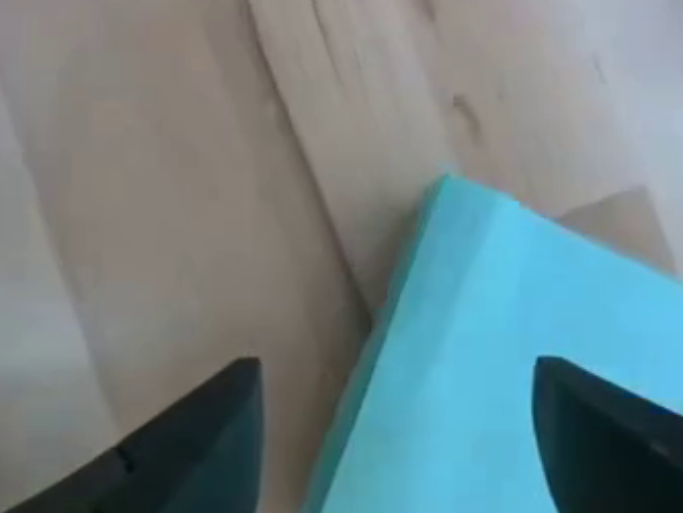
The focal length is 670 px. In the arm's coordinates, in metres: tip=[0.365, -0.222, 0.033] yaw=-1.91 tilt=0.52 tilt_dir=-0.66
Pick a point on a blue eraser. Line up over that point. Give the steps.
Blue eraser: at (429, 503)
Going straight down, the gripper lands at: (392, 380)
Gap right in the picture ~ 0.007 m
Gap up in the picture ~ -0.023 m
Picture right, in the arm's axes = (cos(yaw), sin(yaw)) = (cos(-1.91), sin(-1.91)) = (-0.333, -0.943)
Picture up, in the arm's axes = (-sin(yaw), cos(yaw)) = (0.943, -0.333)
Move = gap right * picture right + gap up * picture up = 0.007 * (-0.333, -0.943) + (-0.023) * (0.943, -0.333) = (-0.024, 0.001) m
New position = tip + move = (0.365, -0.222) + (-0.024, 0.001) = (0.341, -0.221) m
Length of the move = sqrt((-0.024)**2 + 0.001**2) = 0.024 m
Already lined up (within 0.02 m)? 0.024 >= 0.02, so no
